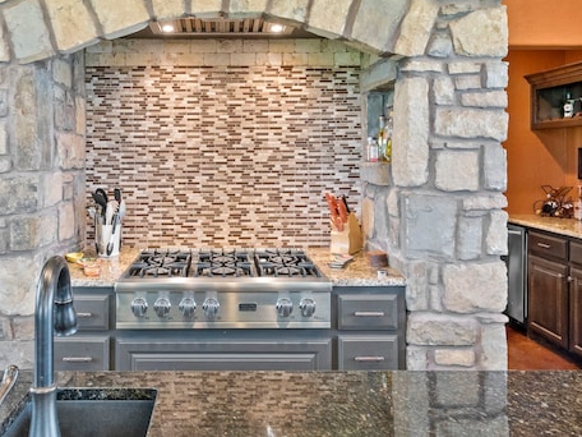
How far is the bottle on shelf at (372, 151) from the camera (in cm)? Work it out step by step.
Endpoints: (372, 136), (372, 162)
Real size ≈ 15.3 cm
Size in the image = 162 - 136 = 26 px
Focal length ≈ 510 px
Depth = focal length × real size / size in the image = 510 × 15.3 / 26 = 300.1 cm
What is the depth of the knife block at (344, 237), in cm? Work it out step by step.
Endpoints: (351, 213), (351, 255)
Real size ≈ 25.6 cm
Size in the image = 255 - 213 = 42 px
Depth = focal length × real size / size in the image = 510 × 25.6 / 42 = 310.9 cm
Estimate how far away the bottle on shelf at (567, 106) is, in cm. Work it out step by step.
Endpoints: (568, 91), (568, 118)
Real size ≈ 23.3 cm
Size in the image = 118 - 91 = 27 px
Depth = focal length × real size / size in the image = 510 × 23.3 / 27 = 440.1 cm
